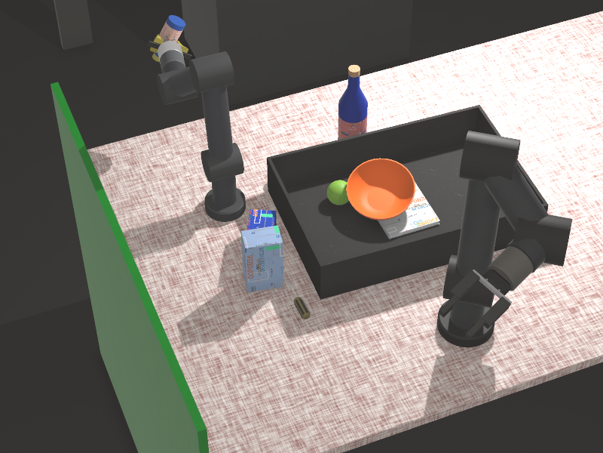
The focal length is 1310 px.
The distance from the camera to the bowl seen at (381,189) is 3.4 metres.
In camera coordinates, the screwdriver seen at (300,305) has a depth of 3.1 metres.
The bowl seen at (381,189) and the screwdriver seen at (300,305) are 0.4 metres apart.
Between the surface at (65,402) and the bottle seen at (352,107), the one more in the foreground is the bottle seen at (352,107).
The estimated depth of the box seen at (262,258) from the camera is 3.1 metres.
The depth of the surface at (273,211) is 3.3 metres.
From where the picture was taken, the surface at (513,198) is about 2.8 metres away.
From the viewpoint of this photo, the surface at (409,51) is 5.2 metres away.
